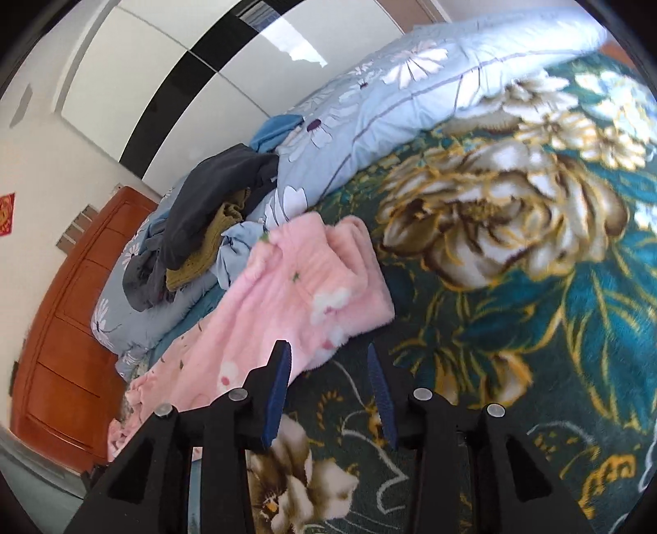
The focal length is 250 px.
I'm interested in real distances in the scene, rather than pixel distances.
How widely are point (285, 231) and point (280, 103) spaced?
1.539 m

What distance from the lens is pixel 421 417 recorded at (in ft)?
0.221

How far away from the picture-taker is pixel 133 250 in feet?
3.063

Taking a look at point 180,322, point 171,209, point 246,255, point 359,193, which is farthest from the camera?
point 180,322

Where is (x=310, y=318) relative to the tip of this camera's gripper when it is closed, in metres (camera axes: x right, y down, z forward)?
(-0.012, -0.013, 0.035)

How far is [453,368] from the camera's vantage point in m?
0.129

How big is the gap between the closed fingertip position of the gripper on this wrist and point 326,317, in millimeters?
39

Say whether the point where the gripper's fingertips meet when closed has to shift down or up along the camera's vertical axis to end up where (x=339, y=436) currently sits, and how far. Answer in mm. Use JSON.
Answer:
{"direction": "down", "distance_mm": 71}

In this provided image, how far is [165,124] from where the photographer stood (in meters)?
1.223

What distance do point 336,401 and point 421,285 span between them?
10.5cm

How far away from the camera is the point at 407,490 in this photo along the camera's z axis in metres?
0.103

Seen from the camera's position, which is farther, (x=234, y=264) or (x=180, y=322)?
(x=180, y=322)

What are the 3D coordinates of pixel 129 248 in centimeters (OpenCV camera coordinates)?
(-98.2, -17.1, 95.7)

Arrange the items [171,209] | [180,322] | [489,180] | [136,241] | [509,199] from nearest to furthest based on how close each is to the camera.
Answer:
1. [509,199]
2. [489,180]
3. [171,209]
4. [180,322]
5. [136,241]

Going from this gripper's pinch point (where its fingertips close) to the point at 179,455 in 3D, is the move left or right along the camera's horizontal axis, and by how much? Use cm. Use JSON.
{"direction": "left", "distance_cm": 4.6}

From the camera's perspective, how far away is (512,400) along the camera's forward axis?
3.74 inches

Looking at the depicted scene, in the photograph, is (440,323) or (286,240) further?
(286,240)

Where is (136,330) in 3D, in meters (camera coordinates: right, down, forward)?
(-0.626, 0.158, 0.643)

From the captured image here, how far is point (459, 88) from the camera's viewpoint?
0.207m

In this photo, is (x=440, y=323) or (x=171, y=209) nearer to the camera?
(x=440, y=323)

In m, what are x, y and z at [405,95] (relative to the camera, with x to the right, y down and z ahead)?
(0.097, -0.236, 0.242)

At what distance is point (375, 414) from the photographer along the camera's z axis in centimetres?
14.7

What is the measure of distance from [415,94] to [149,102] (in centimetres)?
187.0

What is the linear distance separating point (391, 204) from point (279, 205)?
18.8 cm

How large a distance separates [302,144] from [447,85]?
9.75 inches

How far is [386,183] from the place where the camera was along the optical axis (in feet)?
0.880

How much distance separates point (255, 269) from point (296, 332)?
0.217 feet
